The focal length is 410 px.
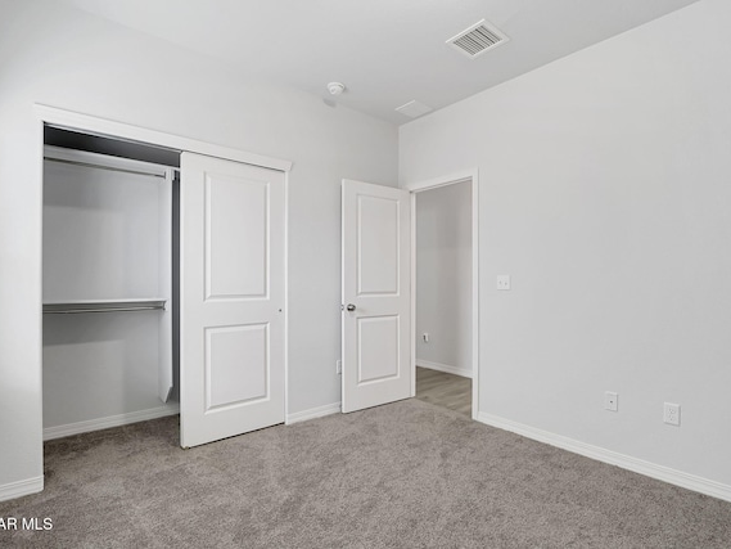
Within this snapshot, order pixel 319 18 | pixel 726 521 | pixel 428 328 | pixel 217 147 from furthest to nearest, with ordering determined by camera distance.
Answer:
pixel 428 328, pixel 217 147, pixel 319 18, pixel 726 521

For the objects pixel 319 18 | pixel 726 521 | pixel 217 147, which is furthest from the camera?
pixel 217 147

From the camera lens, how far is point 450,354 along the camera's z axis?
5115 millimetres

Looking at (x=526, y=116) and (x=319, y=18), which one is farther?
(x=526, y=116)

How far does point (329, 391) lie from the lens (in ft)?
11.3

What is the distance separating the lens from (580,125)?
267 cm

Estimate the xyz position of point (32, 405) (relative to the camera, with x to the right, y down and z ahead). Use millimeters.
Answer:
(-1745, 688, 2172)

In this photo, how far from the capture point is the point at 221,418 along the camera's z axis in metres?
2.86

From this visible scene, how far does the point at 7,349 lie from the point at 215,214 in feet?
4.40

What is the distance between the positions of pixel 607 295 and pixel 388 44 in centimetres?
211

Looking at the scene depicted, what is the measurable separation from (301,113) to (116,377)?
253cm

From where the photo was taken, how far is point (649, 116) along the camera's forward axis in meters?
2.36

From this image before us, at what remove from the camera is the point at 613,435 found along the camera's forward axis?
2491mm

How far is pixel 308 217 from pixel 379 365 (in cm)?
144

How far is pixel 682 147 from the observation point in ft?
7.32

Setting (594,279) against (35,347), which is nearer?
(35,347)

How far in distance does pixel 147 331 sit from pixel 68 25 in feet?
6.98

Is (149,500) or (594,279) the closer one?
(149,500)

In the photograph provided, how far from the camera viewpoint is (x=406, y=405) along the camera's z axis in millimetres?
3632

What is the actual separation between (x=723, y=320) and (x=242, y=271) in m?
2.92

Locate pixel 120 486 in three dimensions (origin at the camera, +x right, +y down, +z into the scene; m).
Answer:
(-1.32, 1.15, 2.23)

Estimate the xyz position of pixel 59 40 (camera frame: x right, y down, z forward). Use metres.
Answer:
(-1.70, -1.30, 2.30)

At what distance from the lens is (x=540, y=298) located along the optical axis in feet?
9.42
